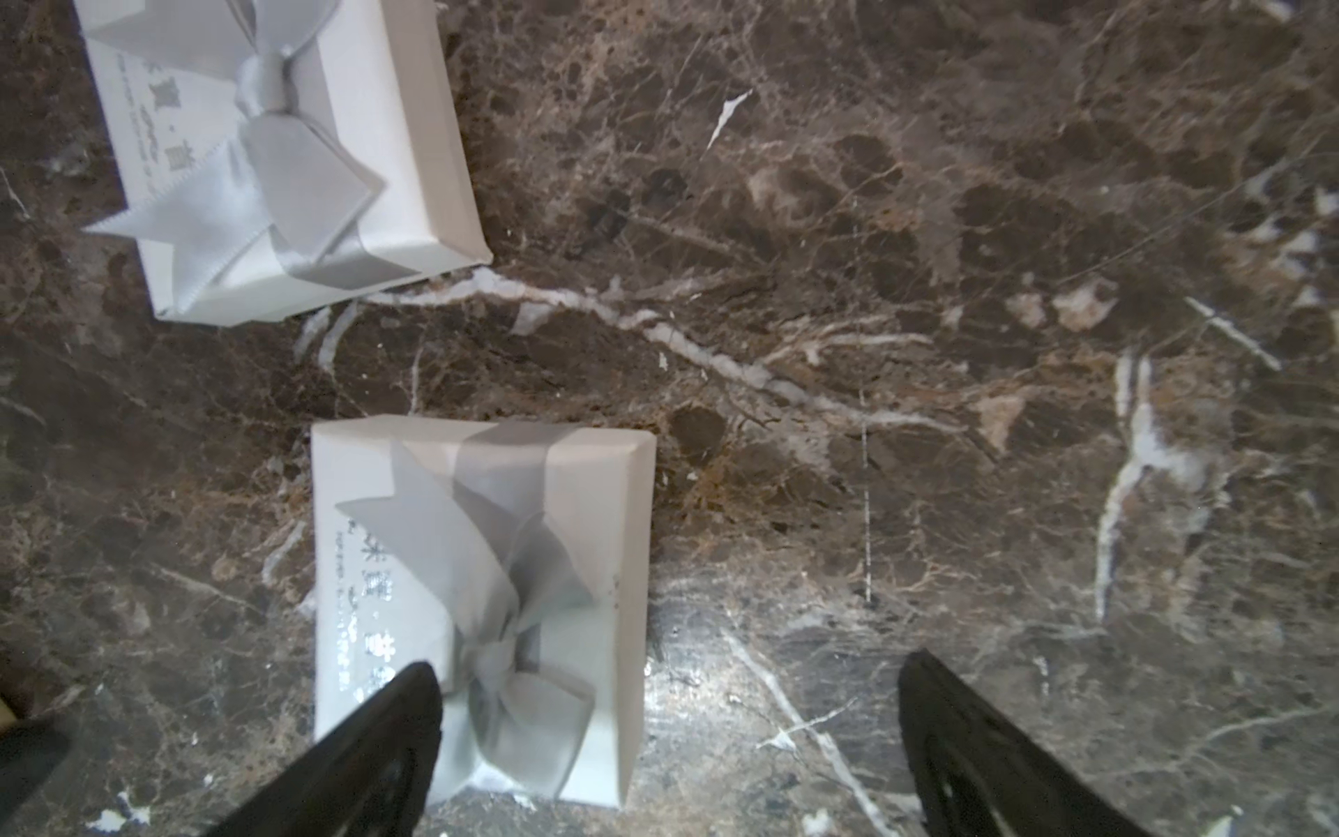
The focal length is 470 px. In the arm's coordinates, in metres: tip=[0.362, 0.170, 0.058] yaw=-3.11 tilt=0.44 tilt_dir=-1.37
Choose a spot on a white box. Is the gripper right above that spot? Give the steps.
White box: pixel (602, 463)
Spot straight below the gripper: (681, 591)
Offset right in the picture ~ -0.015 m
Offset up in the picture ~ 0.040 m
Picture right, in the arm's axes = (cos(yaw), sin(yaw)) = (cos(-3.11), sin(-3.11)) = (-1.000, -0.032)
Picture up, in the arm's axes = (-sin(yaw), cos(yaw)) = (0.032, -1.000)
Move = offset right * picture right + offset up * picture up = -0.015 * (-1.000, -0.032) + 0.040 * (0.032, -1.000) = (0.016, -0.040) m
Target = tip + move = (0.362, 0.170) + (0.016, -0.040) = (0.378, 0.130) m
Distance to move = sqrt(0.016**2 + (-0.040)**2) = 0.043 m
Lined up (within 0.02 m)? 0.043 >= 0.02, so no
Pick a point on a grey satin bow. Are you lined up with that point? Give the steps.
Grey satin bow: pixel (281, 178)
Spot straight below the gripper: (681, 591)
Offset right in the picture ~ -0.084 m
Offset up in the picture ~ 0.097 m
Picture right, in the arm's axes = (cos(yaw), sin(yaw)) = (cos(-3.11), sin(-3.11)) = (-1.000, -0.032)
Picture up, in the arm's axes = (-sin(yaw), cos(yaw)) = (0.032, -1.000)
Move = offset right * picture right + offset up * picture up = -0.084 * (-1.000, -0.032) + 0.097 * (0.032, -1.000) = (0.087, -0.094) m
Target = tip + move = (0.362, 0.170) + (0.087, -0.094) = (0.449, 0.076) m
Distance to move = sqrt(0.087**2 + (-0.094)**2) = 0.128 m
Lined up (within 0.02 m)? 0.128 >= 0.02, so no
